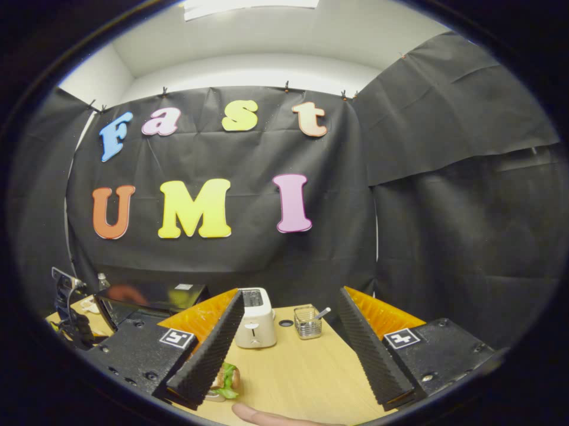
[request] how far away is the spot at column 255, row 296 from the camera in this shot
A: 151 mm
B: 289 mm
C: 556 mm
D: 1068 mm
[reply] C
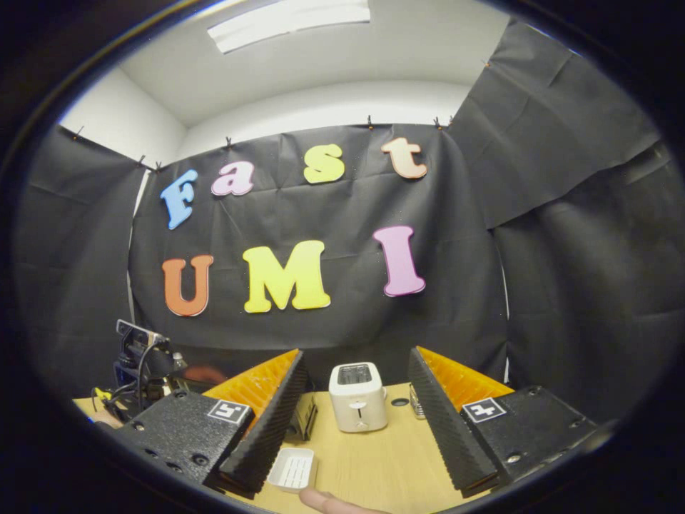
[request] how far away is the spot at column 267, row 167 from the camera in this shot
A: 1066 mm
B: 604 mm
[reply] A
